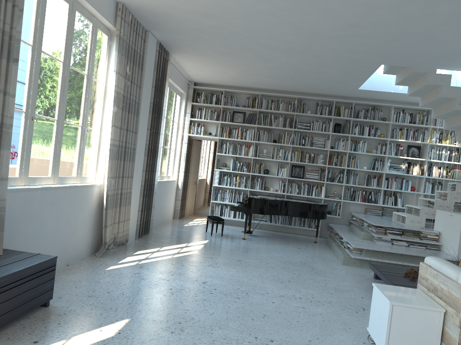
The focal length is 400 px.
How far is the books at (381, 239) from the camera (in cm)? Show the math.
Opposite edges: (372, 238), (391, 241)
Physical span ≈ 31.7 cm
Span in the image = √((391 − 372)² + (241 − 238)²) = 19 px
Depth = focal length × physical span ÷ span in the image = 400 × 31.7 ÷ 19 = 667.4 cm
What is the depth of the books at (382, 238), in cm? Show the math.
Opposite edges: (373, 237), (390, 238)
Physical span ≈ 29.6 cm
Span in the image = √((390 − 373)² + (238 − 237)²) = 17 px
Depth = focal length × physical span ÷ span in the image = 400 × 29.6 ÷ 17 = 696.5 cm
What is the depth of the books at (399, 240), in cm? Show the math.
Opposite edges: (391, 239), (406, 241)
Physical span ≈ 27.5 cm
Span in the image = √((406 − 391)² + (241 − 239)²) = 15 px
Depth = focal length × physical span ÷ span in the image = 400 × 27.5 ÷ 15 = 733.3 cm
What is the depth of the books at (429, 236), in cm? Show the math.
Opposite edges: (419, 234), (438, 237)
Physical span ≈ 33.0 cm
Span in the image = √((438 − 419)² + (237 − 234)²) = 19 px
Depth = focal length × physical span ÷ span in the image = 400 × 33.0 ÷ 19 = 694.7 cm
